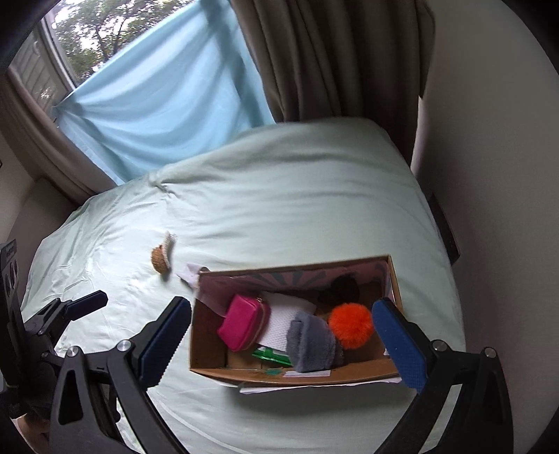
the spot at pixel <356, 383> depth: 21 cm
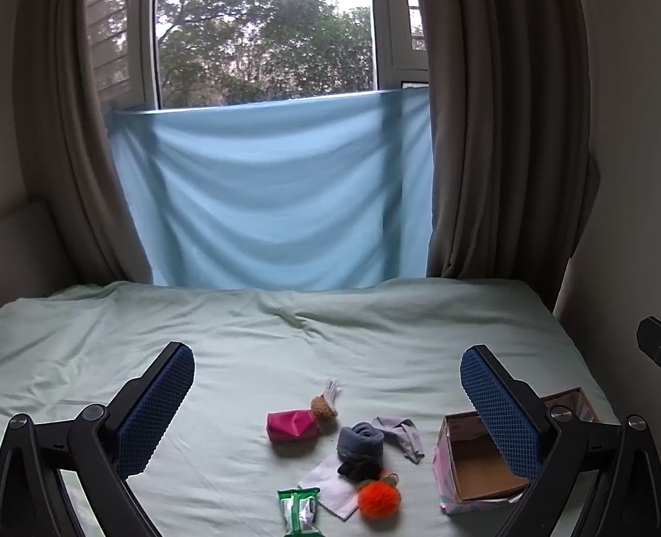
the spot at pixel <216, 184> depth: 111 cm
